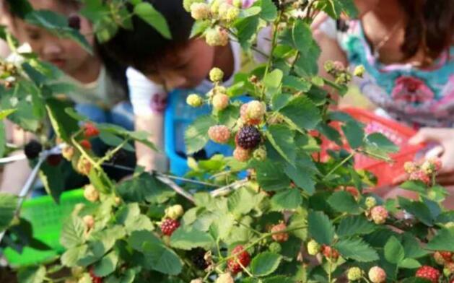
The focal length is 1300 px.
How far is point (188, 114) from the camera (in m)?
2.369
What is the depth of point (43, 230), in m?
1.860
